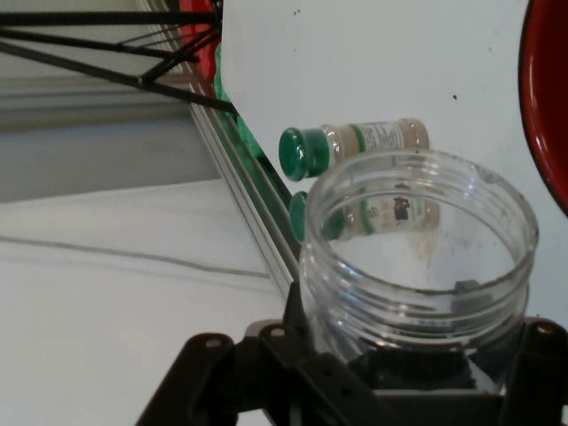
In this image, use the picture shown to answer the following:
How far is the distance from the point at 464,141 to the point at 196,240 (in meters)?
0.604

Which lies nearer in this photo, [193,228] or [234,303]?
[234,303]

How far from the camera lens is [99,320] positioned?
2.435ft

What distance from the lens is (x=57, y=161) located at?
1022 mm

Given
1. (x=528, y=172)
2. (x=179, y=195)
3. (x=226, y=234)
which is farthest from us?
(x=179, y=195)

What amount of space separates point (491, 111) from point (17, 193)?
0.840 m

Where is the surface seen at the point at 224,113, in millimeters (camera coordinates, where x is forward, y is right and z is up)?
(1092, -120, 205)

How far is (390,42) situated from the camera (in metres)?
0.418

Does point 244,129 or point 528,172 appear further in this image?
point 244,129

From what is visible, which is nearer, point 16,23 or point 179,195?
point 16,23

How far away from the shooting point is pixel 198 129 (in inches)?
45.98

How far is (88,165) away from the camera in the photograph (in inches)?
40.23

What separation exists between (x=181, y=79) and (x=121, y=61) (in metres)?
0.220

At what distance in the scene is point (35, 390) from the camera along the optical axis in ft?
2.128

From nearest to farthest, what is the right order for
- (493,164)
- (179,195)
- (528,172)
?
1. (528,172)
2. (493,164)
3. (179,195)

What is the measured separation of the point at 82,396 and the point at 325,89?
45.8cm

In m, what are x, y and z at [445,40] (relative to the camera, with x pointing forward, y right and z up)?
(0.359, 0.108, 0.115)

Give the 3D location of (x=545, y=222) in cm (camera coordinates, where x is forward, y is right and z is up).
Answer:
(30.2, 14.5, -0.5)

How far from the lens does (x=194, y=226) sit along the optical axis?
0.920 meters

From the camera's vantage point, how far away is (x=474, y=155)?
34.7 centimetres

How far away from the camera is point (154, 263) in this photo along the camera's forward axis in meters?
0.840

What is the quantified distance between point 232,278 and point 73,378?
0.865 ft

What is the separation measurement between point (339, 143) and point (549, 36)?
16.1 cm
